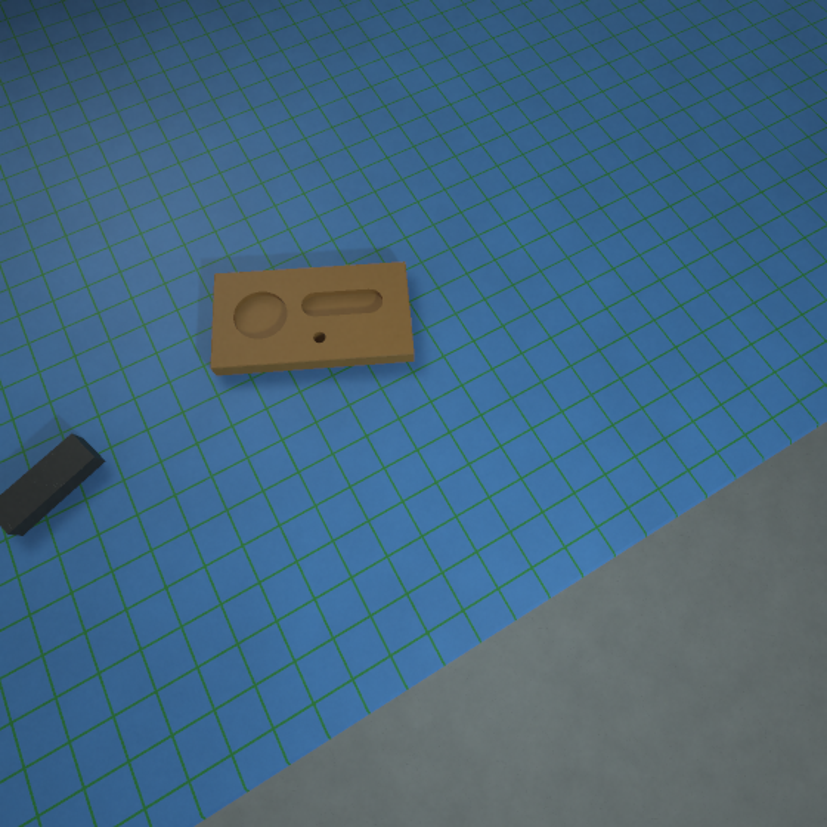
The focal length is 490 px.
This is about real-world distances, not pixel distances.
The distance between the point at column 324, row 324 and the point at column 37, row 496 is 17.0 centimeters.
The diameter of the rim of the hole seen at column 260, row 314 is 3.1 centimeters.
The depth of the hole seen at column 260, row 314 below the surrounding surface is 0.4 centimeters.
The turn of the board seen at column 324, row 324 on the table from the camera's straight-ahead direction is 81°.
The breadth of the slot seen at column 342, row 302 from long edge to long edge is 1.6 centimeters.
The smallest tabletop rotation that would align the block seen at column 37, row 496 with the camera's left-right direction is 49°.
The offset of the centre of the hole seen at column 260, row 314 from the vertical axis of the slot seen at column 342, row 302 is 4.7 centimeters.
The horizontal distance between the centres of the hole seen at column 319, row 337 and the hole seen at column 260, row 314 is 3.7 centimeters.
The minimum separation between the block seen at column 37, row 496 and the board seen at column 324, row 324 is 7.3 centimeters.
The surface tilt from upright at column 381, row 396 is 90°.
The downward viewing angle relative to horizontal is 72°.
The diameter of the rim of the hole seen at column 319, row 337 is 0.7 centimeters.
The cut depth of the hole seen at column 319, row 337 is 0.9 centimeters.
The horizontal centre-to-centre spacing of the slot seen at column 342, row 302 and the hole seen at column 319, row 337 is 2.5 centimeters.
